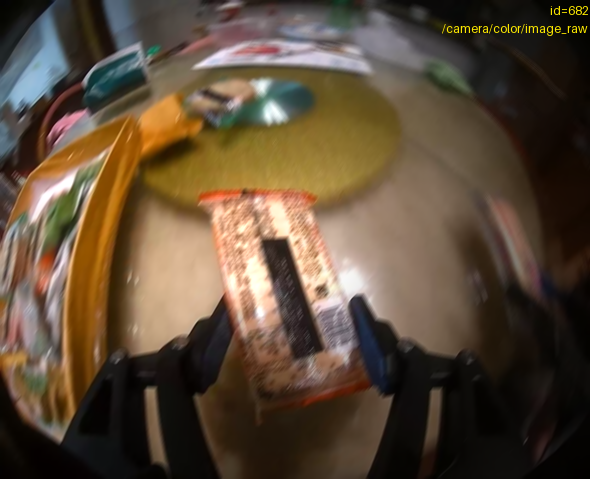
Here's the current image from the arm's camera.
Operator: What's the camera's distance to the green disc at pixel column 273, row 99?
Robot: approximately 222 mm
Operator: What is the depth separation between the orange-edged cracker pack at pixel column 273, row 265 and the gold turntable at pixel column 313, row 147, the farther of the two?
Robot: approximately 86 mm
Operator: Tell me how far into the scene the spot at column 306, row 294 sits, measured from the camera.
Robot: approximately 101 mm
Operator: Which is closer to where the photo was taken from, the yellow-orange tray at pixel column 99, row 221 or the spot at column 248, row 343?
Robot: the spot at column 248, row 343
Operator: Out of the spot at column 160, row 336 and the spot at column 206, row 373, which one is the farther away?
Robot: the spot at column 160, row 336
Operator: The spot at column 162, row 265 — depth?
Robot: approximately 161 mm
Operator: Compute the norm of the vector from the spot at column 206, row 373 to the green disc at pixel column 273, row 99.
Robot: approximately 262 mm
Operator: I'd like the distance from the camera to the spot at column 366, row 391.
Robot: approximately 123 mm
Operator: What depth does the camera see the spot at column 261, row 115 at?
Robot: approximately 209 mm
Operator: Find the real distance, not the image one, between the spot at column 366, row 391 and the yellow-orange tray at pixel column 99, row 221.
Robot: approximately 217 mm
